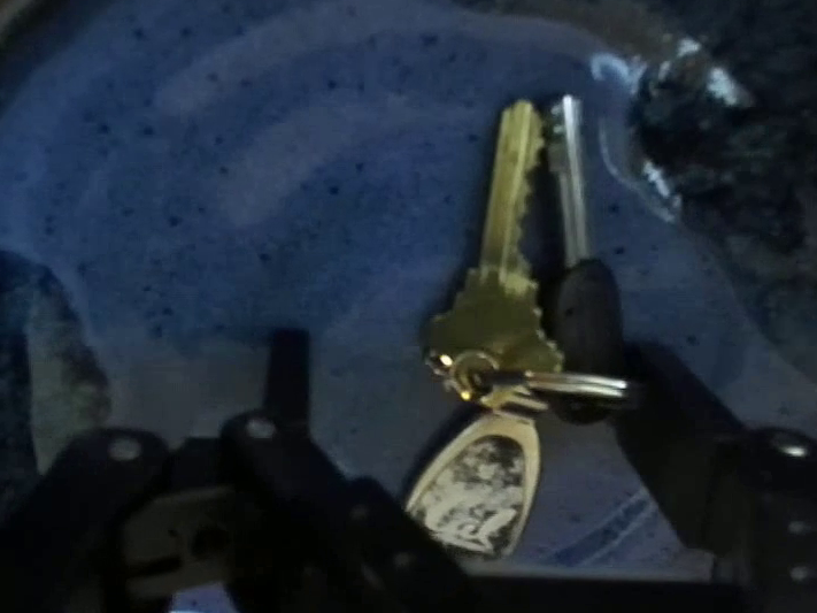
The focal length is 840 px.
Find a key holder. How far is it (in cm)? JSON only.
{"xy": [477, 490], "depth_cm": 17.4}
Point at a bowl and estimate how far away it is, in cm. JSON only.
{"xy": [282, 99], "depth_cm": 13.6}
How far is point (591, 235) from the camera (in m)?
0.15
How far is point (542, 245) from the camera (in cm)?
15.3
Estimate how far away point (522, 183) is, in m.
0.14
